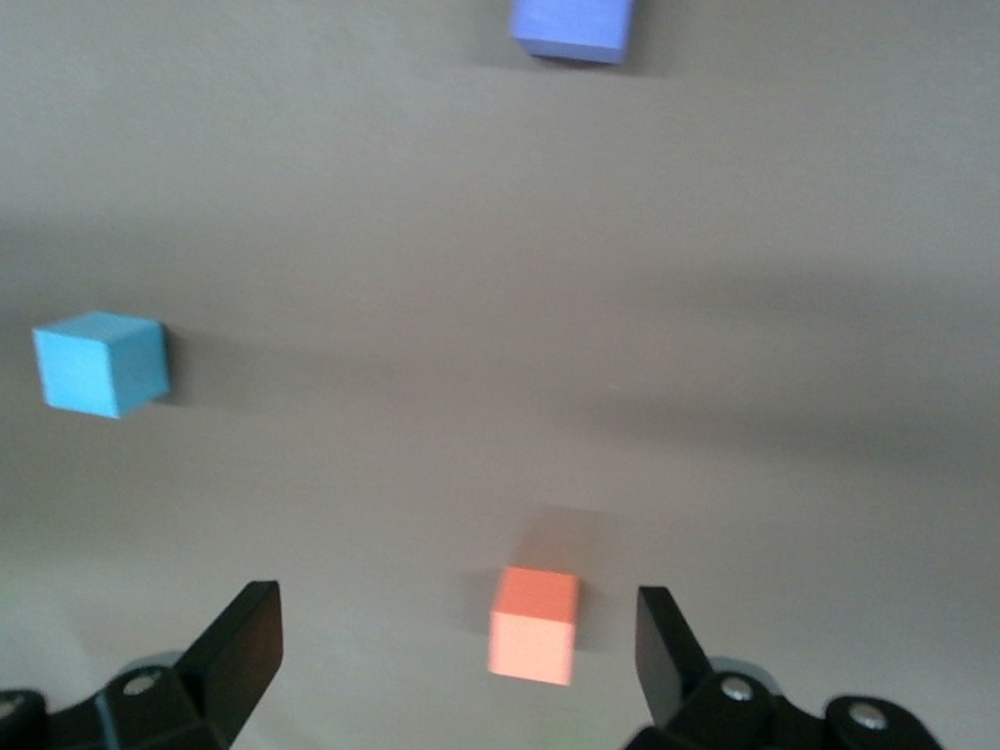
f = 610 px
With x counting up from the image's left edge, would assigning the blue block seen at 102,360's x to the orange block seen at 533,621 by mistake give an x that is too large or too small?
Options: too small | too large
too small
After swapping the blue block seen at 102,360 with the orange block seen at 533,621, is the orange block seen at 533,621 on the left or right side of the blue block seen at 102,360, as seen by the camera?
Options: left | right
left
